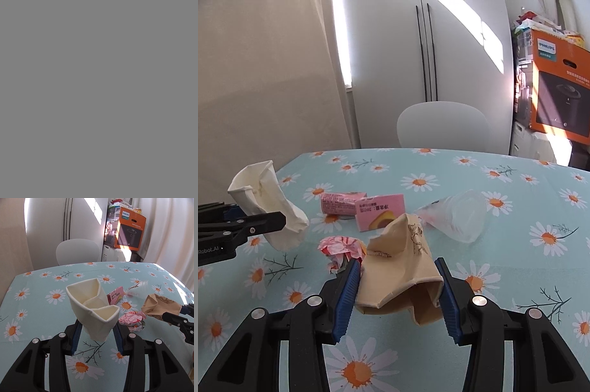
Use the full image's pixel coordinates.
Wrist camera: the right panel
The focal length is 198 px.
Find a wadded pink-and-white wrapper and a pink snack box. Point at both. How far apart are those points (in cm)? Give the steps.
Wadded pink-and-white wrapper: pixel (341, 246), depth ~ 17.3 cm
Pink snack box: pixel (380, 215), depth ~ 24.3 cm
Difference in the image plane ~ 4.1 cm
Depth difference = 24.3 - 17.3 = 7.0 cm
Straight-line distance = sqrt(difference in the image plane**2 + depth difference**2) = sqrt(4.1**2 + 7.0**2) = 8.1 cm
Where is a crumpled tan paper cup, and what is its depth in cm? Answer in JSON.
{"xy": [401, 276], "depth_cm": 10.9}
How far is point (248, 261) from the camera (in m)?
0.221
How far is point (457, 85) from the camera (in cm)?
89.2
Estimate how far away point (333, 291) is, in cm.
8.6
